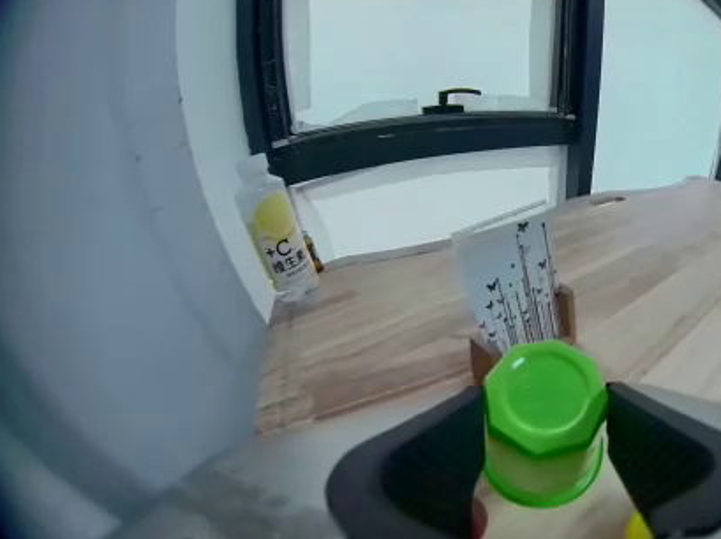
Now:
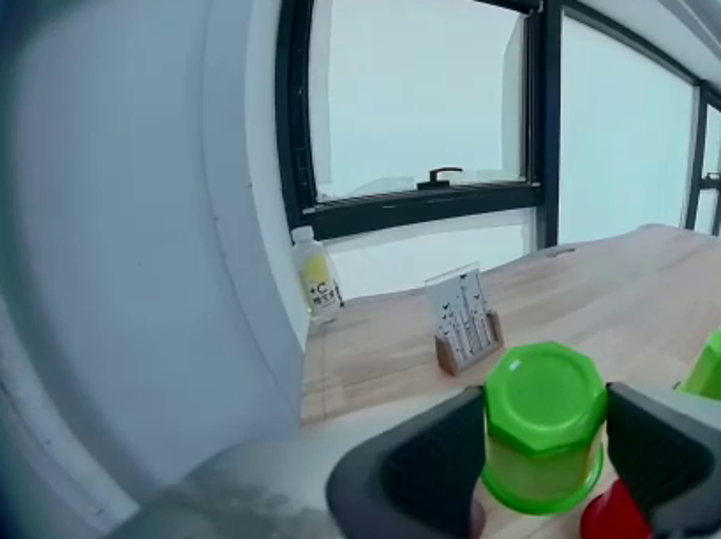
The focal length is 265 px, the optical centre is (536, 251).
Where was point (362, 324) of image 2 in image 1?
[345, 300]
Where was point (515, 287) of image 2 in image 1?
[565, 245]
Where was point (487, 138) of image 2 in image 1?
[512, 57]
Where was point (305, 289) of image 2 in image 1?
[260, 251]
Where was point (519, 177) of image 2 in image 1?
[549, 107]
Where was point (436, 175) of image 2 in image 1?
[447, 97]
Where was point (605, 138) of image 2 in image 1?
[646, 73]
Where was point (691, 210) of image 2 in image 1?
out of view
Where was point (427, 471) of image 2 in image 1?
on the gripper
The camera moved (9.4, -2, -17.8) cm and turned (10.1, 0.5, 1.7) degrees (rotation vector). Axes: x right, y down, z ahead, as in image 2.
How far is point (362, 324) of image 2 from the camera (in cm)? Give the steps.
Match in image 1: (345, 300)
Lens distortion: too large to triangulate
Depth ≈ 46.0 cm
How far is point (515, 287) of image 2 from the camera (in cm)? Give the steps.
Match in image 1: (565, 245)
Lens distortion: small
Without the rotation = (565, 245) rotated by (-10.1, -0.5, -1.7) degrees = (563, 291)
Shift in x = 563 − 515 = 48 px
Pixels from centre = 563 − 536 = 27 px
Depth = (focal length × move right − pixels from centre × move ahead) ÷ shift = (265 × 9.4 − 27 × (-17.8)) ÷ 48 = (2491 − (-480.6)) ÷ 48 = 2971.6 ÷ 48 = 61.9 cm
